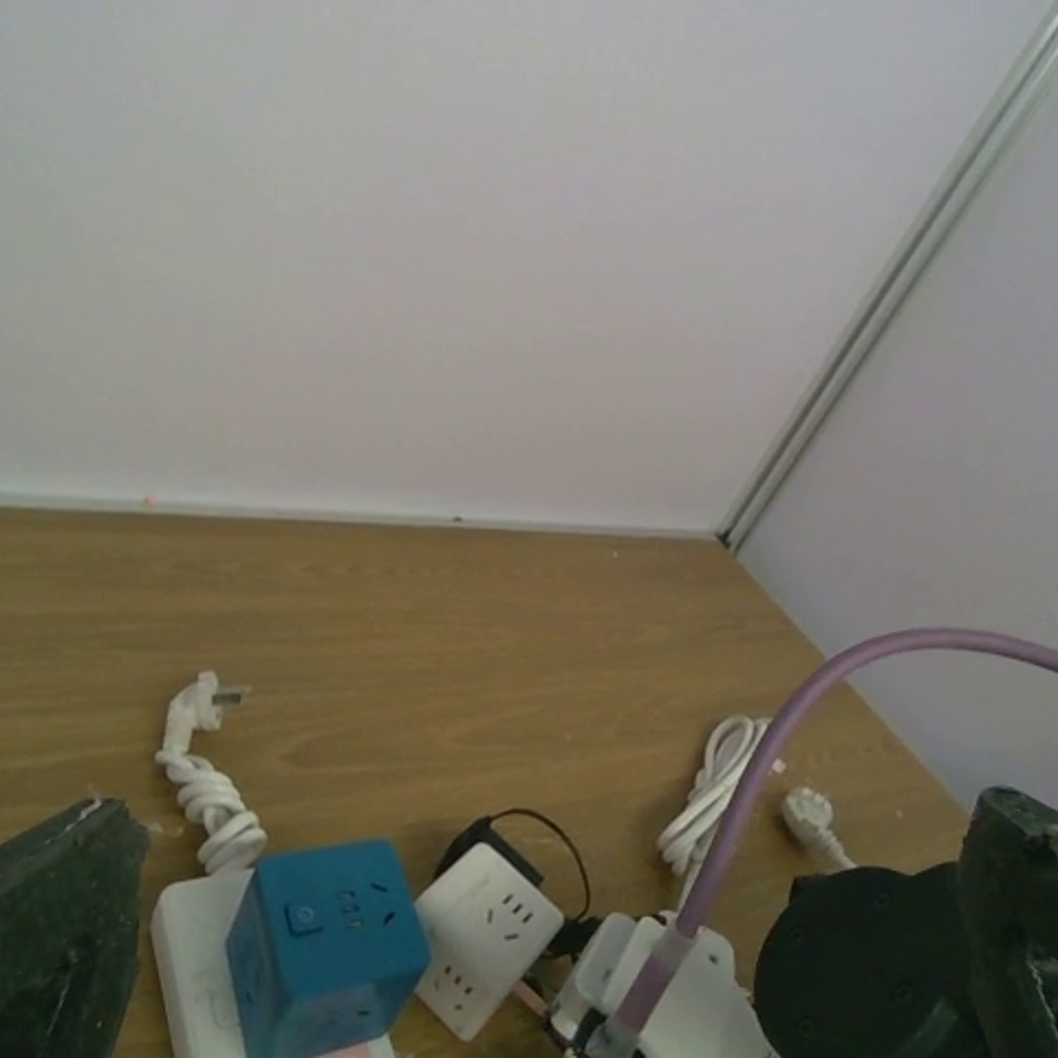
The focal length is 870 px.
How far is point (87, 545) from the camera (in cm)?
56.2
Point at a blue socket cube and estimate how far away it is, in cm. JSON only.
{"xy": [327, 942], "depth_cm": 32.4}
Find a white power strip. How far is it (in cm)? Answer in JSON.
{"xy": [195, 915], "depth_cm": 37.2}
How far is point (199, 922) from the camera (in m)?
0.370
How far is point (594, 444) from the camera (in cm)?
83.2
